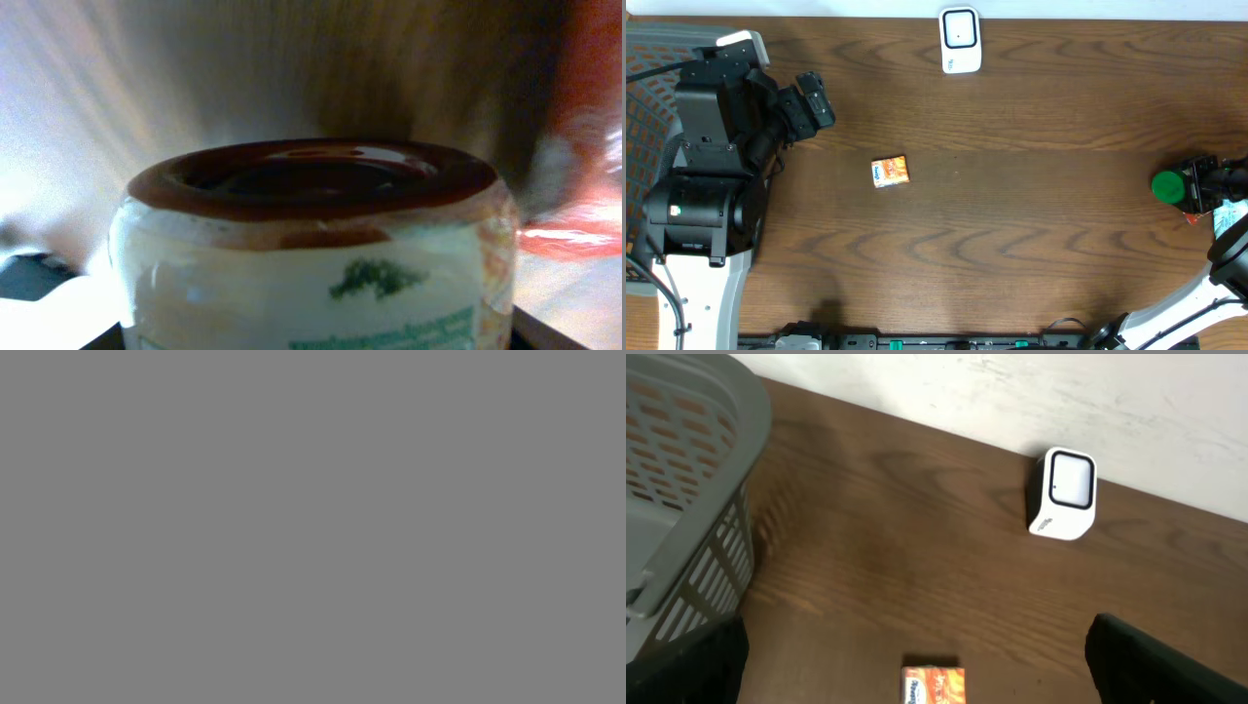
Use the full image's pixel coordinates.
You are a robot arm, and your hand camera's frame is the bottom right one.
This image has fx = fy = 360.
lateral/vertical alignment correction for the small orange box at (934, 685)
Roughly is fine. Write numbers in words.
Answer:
right two centimetres, down twenty-nine centimetres
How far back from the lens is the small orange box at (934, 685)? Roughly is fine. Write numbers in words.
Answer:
forty centimetres
